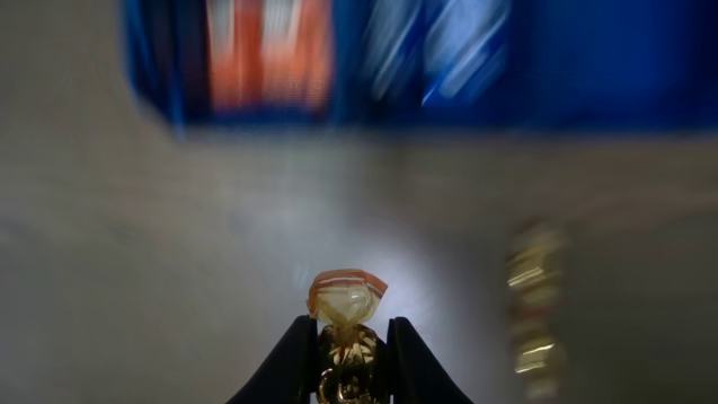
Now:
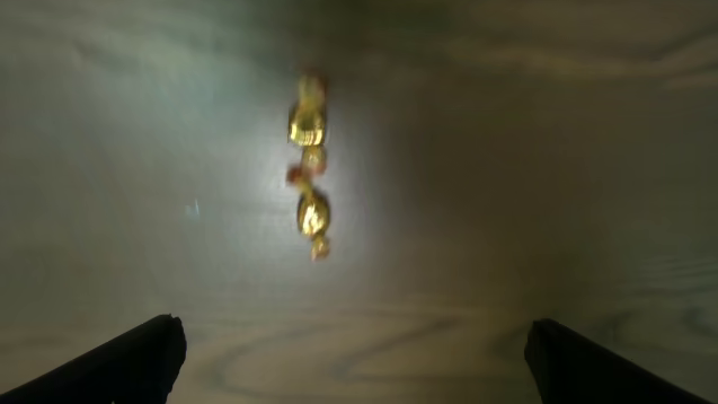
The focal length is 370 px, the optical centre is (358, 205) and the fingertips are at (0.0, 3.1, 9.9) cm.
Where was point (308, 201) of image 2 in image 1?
[528, 337]
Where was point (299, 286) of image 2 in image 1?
out of view
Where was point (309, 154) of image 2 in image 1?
[531, 294]
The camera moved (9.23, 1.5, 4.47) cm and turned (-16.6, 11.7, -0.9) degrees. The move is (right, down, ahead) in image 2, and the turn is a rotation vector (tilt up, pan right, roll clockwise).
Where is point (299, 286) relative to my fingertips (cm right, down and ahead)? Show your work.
Match in image 1: out of view, so can't triangulate
Depth by eye ≈ 25.4 cm
Right of the camera = (x - centre x) × depth / focal length = (299 - 358) × 25.4 / 370 = -4.1 cm
Down from the camera = (y - centre y) × depth / focal length = (286 - 205) × 25.4 / 370 = 5.6 cm
Offset = (right, down, depth) - fingertips = (-4.1, 5.6, 25.4) - (0.0, 3.1, 9.9) = (-4.1, 2.5, 15.5) cm
If I closed now, would that point be between the fingertips? no
